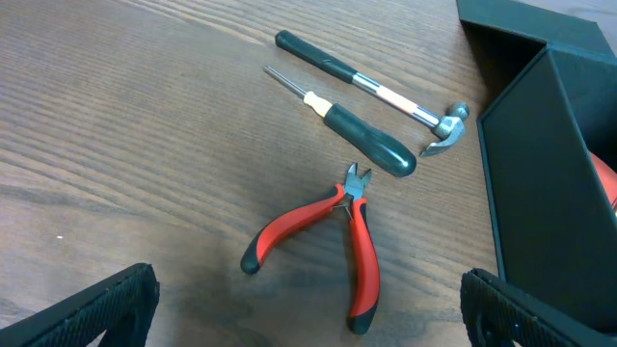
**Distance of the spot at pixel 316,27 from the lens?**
31.1cm

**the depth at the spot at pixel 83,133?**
20.9cm

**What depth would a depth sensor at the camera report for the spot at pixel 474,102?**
29.3cm

